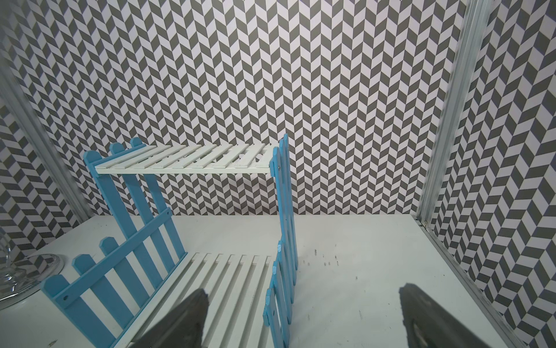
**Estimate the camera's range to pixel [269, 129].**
22.4 in

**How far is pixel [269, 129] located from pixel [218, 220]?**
12.6 in

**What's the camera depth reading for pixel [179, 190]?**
25.0 in

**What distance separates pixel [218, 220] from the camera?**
24.9 in

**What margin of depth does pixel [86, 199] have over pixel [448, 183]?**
6.8 in

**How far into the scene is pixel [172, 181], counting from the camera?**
24.4 in

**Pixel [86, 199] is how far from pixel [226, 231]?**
22.2 in

